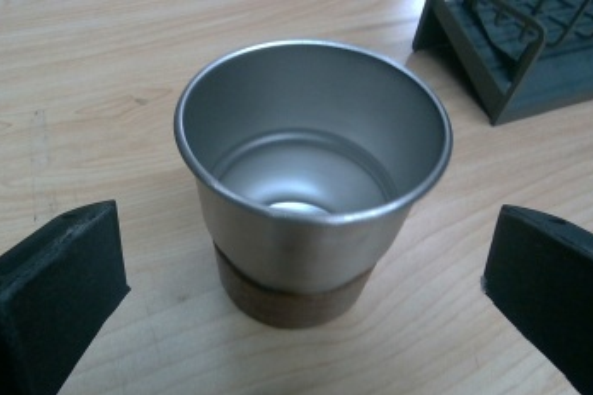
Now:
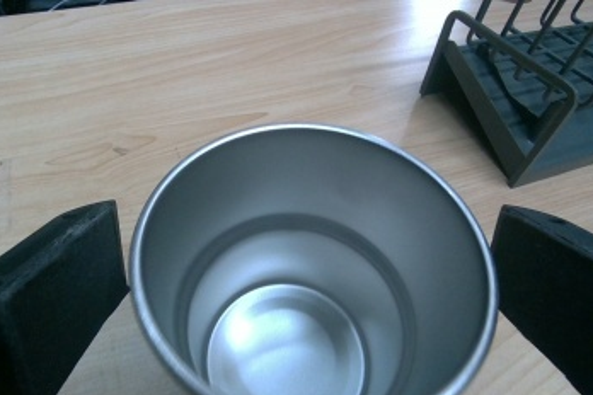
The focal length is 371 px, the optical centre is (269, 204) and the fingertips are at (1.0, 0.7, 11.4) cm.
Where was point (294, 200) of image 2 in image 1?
[295, 113]
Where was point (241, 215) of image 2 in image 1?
[251, 126]
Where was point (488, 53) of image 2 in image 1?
[471, 4]
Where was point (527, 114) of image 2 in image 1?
[507, 59]
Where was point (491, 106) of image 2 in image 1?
[475, 53]
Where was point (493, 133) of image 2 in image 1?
[476, 77]
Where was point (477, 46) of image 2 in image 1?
[463, 1]
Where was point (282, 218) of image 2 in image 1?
[286, 134]
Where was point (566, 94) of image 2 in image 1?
[537, 33]
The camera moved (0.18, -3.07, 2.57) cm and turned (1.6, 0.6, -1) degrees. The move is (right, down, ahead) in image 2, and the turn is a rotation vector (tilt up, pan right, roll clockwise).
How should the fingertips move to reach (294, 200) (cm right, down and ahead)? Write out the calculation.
In image 1: (295, 113)
Lens distortion: small
With the camera's turn undone = (295, 113) rotated by (-1.6, -0.6, 1) degrees = (292, 124)
Disparity in y = 124 - 200 = -76 px
Pixels from centre = 124 - 204 = -80 px
Depth = (focal length * move down - pixels from centre * move ahead) / disparity = (371 * (-3.07) - (-80) * 2.57) / (-76) = (-1138.97 - (-205.6)) / (-76) = -933.37 / (-76) = 12.3 cm
Right of the camera = (x - centre x) * depth / focal length = (294 - 269) * 12.3 / 371 = 0.8 cm
Down from the camera = (y - centre y) * depth / focal length = (200 - 204) * 12.3 / 371 = -0.1 cm
From the fingertips = (right, down, depth) - fingertips = (0.8, -0.1, 12.3) - (1.0, 0.7, 11.4) = (-0.2, -0.8, 0.9) cm
Between the fingers? maybe
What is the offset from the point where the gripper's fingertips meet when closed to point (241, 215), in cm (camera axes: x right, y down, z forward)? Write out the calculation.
In image 1: (251, 126)
Lens distortion: small
With the camera's turn undone = (251, 126) rotated by (-1.6, -0.6, 1) degrees = (248, 136)
Disparity in y = 136 - 215 = -79 px
Pixels from centre = 136 - 204 = -68 px
Depth = (focal length * move down - pixels from centre * move ahead) / disparity = (371 * (-3.07) - (-68) * 2.57) / (-79) = (-1138.97 - (-174.76)) / (-79) = -964.21 / (-79) = 12.2 cm
Right of the camera = (x - centre x) * depth / focal length = (241 - 269) * 12.2 / 371 = -0.9 cm
Down from the camera = (y - centre y) * depth / focal length = (215 - 204) * 12.2 / 371 = 0.4 cm
From the fingertips = (right, down, depth) - fingertips = (-0.9, 0.4, 12.2) - (1.0, 0.7, 11.4) = (-1.9, -0.3, 0.8) cm
Between the fingers? maybe
